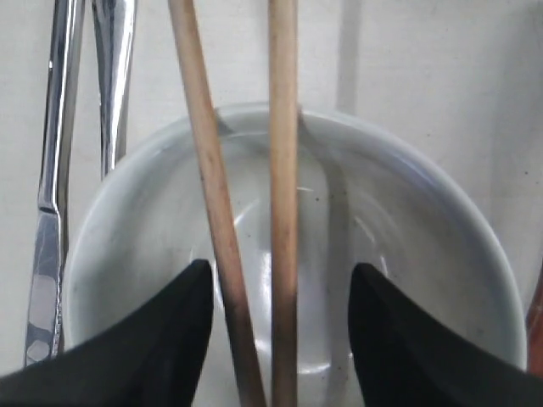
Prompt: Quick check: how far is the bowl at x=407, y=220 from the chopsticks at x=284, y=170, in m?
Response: 0.055m

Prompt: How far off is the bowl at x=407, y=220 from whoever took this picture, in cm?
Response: Somewhere near 13.9cm.

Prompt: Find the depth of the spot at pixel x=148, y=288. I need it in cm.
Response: The camera is 15.8cm from the spot at pixel x=148, y=288.

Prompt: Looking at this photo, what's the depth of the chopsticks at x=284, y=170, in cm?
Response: 10.8cm, roughly.

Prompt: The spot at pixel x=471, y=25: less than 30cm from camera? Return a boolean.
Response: True

